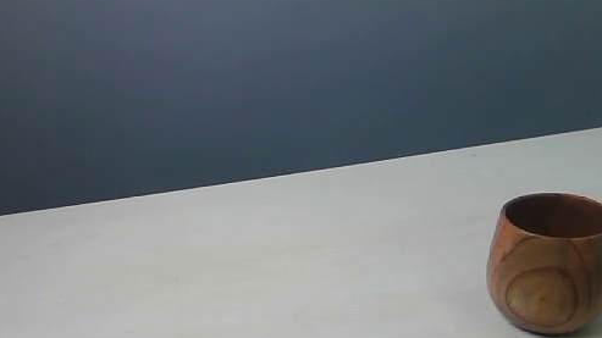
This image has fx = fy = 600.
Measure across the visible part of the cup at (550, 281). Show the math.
True span ≈ 9.5 cm
Opposite edges: (549, 333), (554, 193)
Apparent span = √((554 − 549)² + (333 − 193)²) = 140 px
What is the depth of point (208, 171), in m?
0.932
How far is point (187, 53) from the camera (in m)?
0.846
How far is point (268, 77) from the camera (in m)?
0.862
